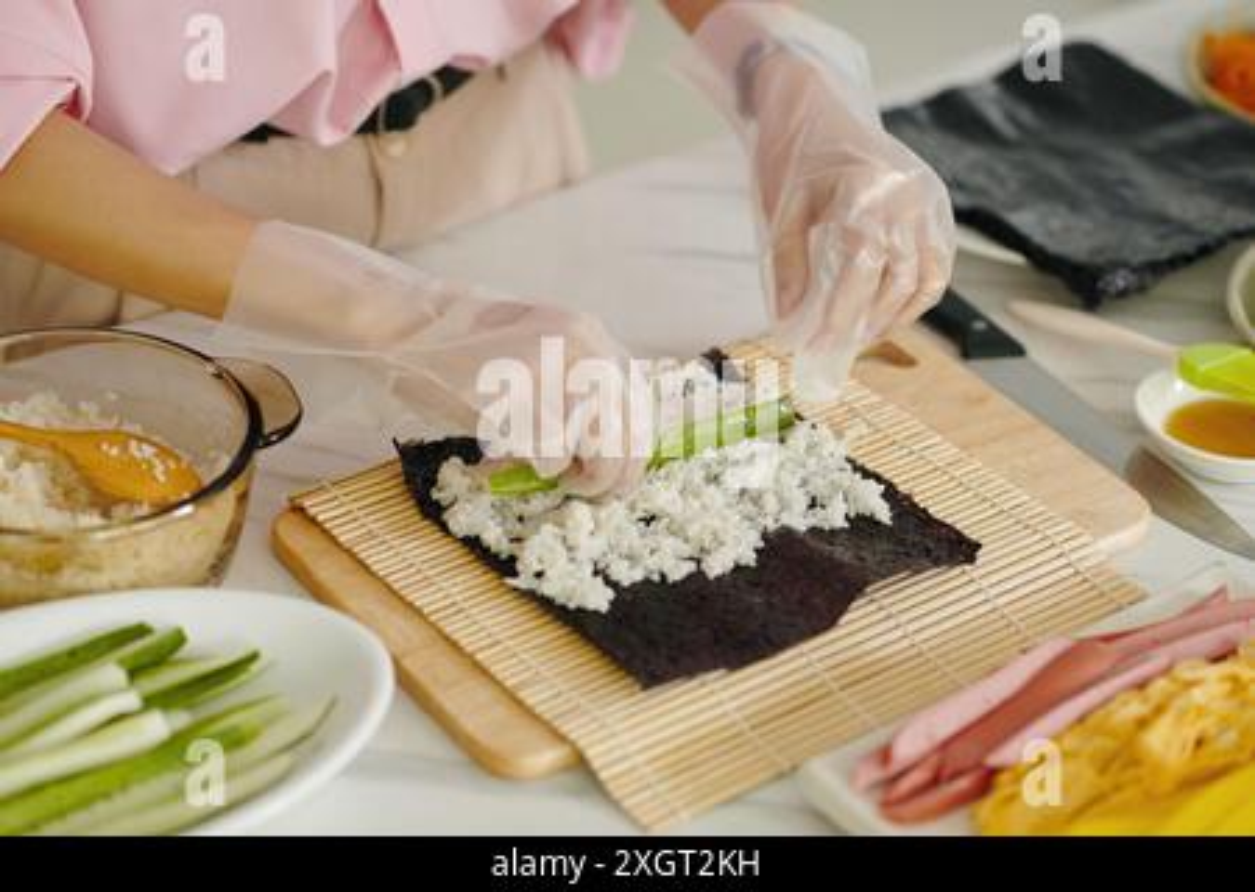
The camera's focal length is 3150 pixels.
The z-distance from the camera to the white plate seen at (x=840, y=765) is 4.4 ft.
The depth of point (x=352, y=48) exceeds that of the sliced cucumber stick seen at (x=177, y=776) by 1.0 ft.
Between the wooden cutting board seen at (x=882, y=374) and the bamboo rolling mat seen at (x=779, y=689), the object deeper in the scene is the wooden cutting board.
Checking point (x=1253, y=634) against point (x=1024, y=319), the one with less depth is point (x=1253, y=634).
